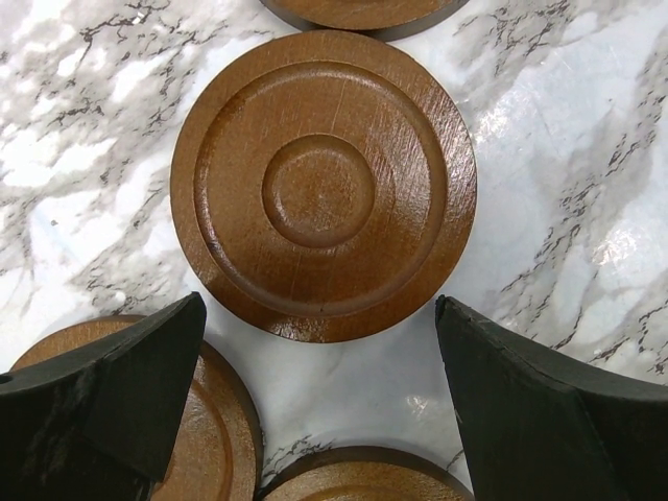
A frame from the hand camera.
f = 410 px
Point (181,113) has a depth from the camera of 6.2in.
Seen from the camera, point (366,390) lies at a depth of 6.3in.
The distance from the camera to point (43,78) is 6.3in.
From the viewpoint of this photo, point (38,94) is 6.3in away.
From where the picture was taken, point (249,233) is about 5.9in away.
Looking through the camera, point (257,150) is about 5.8in away.
